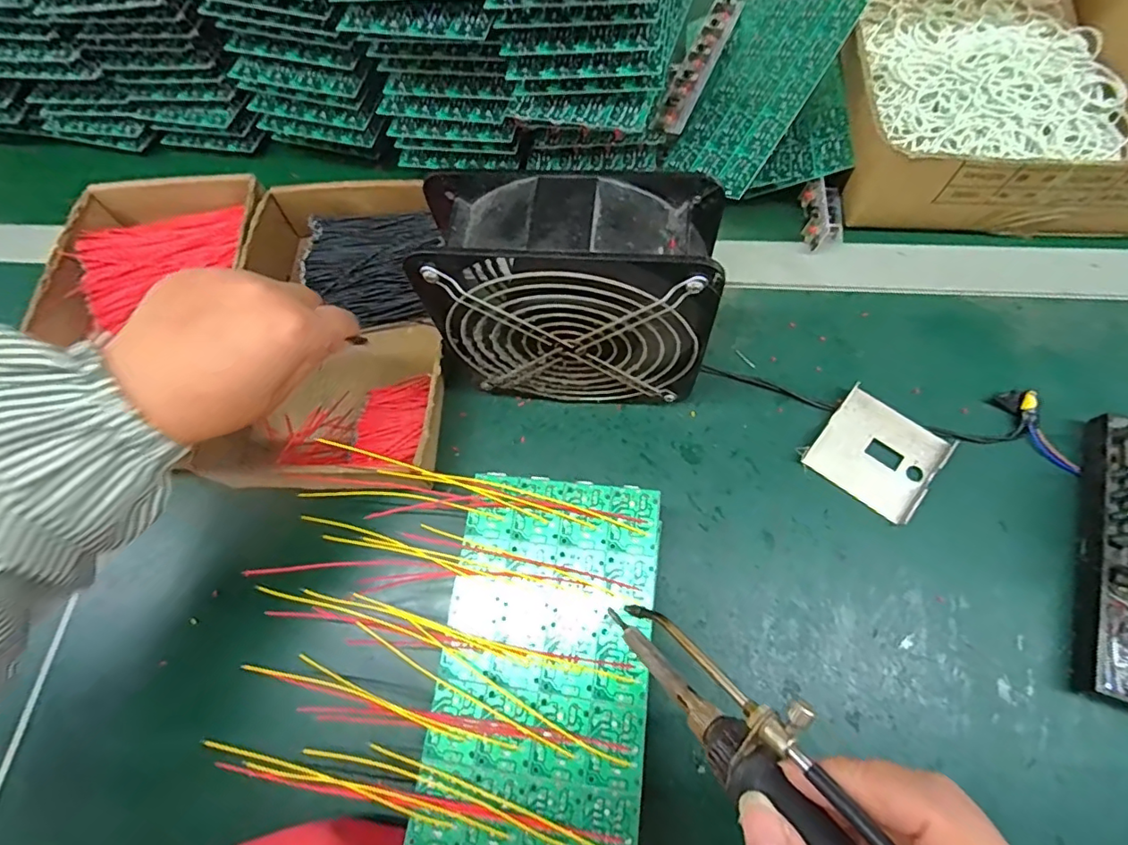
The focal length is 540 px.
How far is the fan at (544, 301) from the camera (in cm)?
31.5
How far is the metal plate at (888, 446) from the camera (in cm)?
34.4
